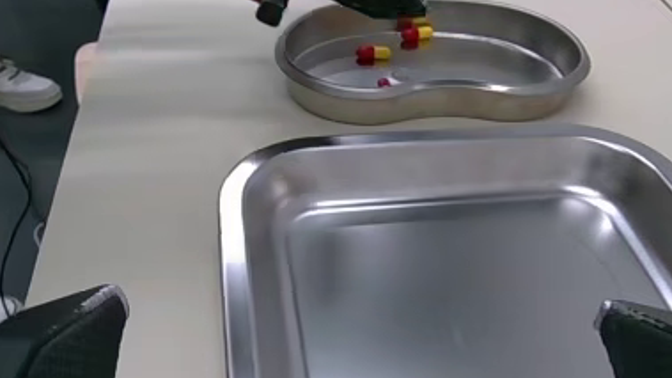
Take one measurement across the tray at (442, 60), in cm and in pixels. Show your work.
True size ≈ 17.5 cm
Endpoints: (279, 66), (587, 56)
Apparent size = √((587 − 279)² + (66 − 56)²) = 308 px
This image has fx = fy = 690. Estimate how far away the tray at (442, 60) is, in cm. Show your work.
Distance from the camera = focal length × true size ÷ apparent size = 690 × 17.5 ÷ 308 = 39.2 cm
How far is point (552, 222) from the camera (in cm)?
31.9
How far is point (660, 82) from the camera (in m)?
0.41
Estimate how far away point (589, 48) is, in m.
0.43
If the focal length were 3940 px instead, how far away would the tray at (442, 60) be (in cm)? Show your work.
Distance from the camera = focal length × true size ÷ apparent size = 3940 × 17.5 ÷ 308 = 223.9 cm
